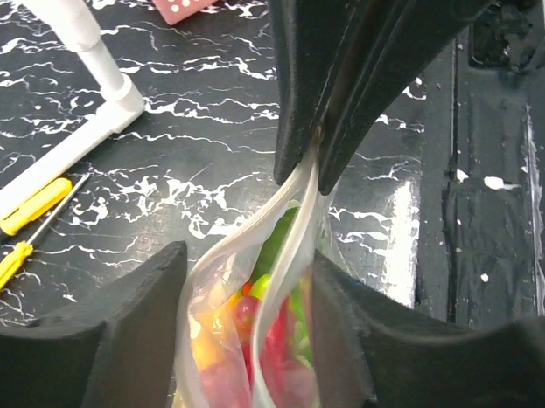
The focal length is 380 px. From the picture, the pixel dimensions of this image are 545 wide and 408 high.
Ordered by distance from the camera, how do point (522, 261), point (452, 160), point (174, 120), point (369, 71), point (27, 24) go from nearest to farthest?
1. point (369, 71)
2. point (522, 261)
3. point (452, 160)
4. point (174, 120)
5. point (27, 24)

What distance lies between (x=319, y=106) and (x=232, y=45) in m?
0.379

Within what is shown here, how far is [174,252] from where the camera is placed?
0.122 metres

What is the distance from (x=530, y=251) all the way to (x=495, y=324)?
72 mm

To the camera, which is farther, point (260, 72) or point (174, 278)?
point (260, 72)

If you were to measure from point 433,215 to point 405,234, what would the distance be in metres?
0.033

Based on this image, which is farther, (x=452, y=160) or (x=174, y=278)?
(x=452, y=160)

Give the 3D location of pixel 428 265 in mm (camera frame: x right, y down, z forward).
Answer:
(137, 54, 343)

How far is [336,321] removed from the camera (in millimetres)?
77

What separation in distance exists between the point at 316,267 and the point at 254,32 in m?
0.404

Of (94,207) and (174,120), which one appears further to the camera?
(174,120)

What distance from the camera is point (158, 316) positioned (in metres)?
0.078

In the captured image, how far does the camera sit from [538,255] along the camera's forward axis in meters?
0.335

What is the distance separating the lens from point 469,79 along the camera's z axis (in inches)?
15.90

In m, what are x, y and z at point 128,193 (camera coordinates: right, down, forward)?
(-0.153, -0.011, 0.391)

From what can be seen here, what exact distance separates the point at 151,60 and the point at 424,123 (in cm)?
31.9

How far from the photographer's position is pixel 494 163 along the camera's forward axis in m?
0.370

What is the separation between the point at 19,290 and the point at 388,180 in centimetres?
38.5

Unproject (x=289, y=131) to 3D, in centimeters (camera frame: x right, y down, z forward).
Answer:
(0.5, -2.2, 11.5)

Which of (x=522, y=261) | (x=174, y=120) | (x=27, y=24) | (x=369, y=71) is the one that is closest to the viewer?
(x=369, y=71)

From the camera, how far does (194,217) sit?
0.375 meters

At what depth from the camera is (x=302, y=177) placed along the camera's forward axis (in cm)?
12.8

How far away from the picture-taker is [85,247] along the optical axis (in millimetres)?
374
